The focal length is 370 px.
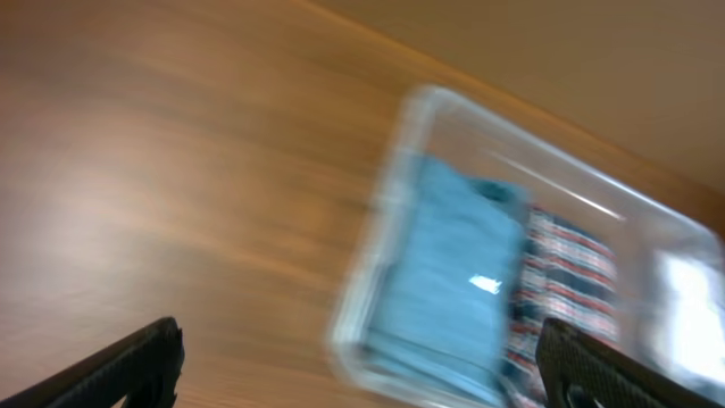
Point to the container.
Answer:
(397, 159)

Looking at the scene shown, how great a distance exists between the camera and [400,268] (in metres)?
0.374

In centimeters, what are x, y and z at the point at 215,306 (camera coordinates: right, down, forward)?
(-14.4, 10.0, 35.9)

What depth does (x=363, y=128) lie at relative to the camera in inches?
18.99

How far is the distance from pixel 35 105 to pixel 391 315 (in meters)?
0.414

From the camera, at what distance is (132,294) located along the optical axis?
0.340 meters

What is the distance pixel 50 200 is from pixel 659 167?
34.69 inches

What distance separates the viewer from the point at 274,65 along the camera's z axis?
474 mm

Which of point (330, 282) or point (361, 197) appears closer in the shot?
point (330, 282)

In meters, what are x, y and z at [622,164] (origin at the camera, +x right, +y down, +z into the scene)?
(0.441, -0.067, 0.621)

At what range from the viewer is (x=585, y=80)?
53.7cm

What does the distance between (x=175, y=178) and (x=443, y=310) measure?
0.310 m

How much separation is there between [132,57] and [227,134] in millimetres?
140

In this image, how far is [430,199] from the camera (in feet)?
1.296

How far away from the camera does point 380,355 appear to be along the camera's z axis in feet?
1.134

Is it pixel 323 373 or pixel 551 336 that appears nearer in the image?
pixel 551 336

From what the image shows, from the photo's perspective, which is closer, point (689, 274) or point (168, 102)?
point (168, 102)

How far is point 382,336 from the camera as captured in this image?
0.347m
